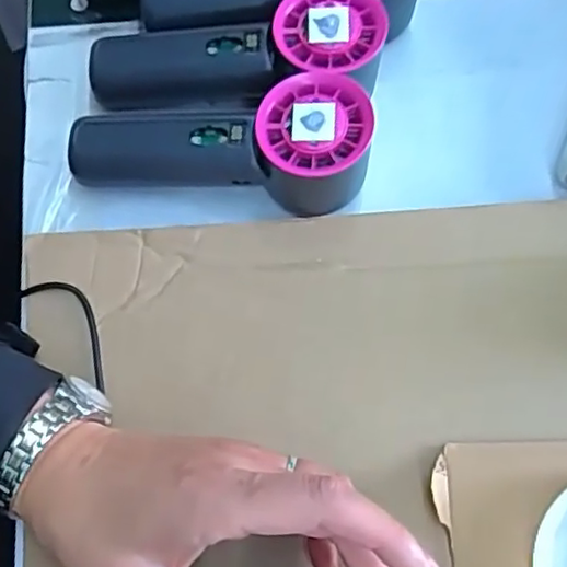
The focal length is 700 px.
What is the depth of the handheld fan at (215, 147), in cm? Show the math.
Edges: (74, 123), (367, 168)
True size ≈ 15.5 cm
Apparent size = √((367 − 74)² + (168 − 123)²) = 296 px
Distance = focal length × true size / apparent size = 700 × 15.5 / 296 = 36.7 cm
